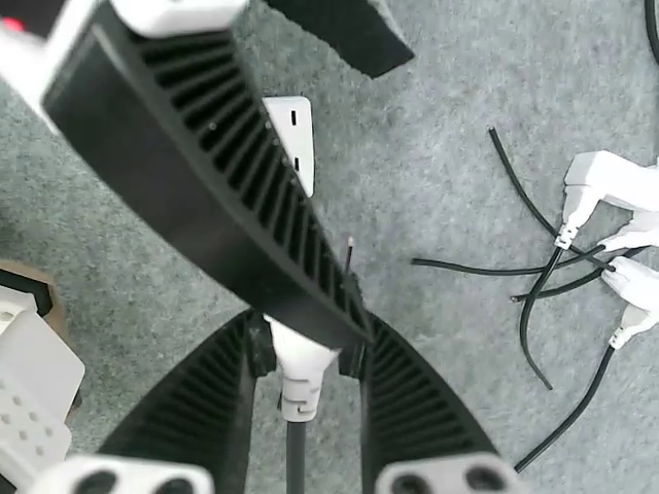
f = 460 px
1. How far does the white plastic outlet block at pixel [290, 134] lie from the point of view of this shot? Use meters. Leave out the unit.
0.22
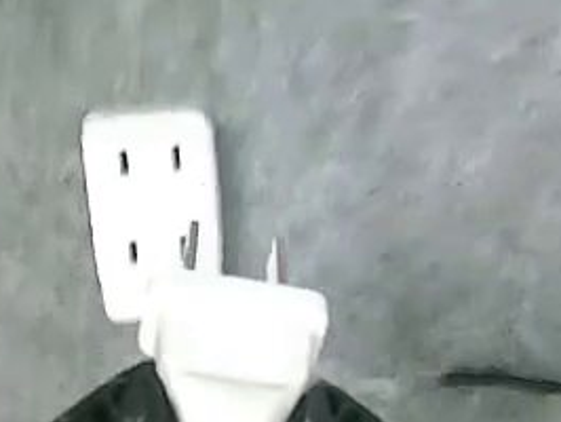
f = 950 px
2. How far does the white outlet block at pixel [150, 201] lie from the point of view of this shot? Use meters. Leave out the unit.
0.22
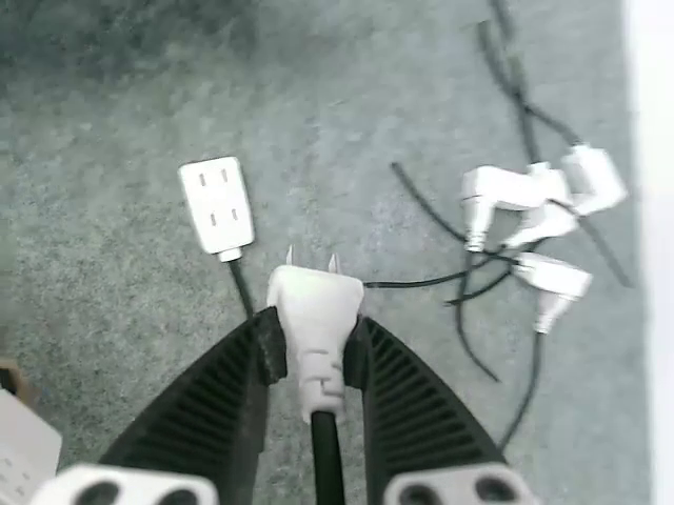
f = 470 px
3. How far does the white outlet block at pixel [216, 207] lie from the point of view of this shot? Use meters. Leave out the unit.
0.26
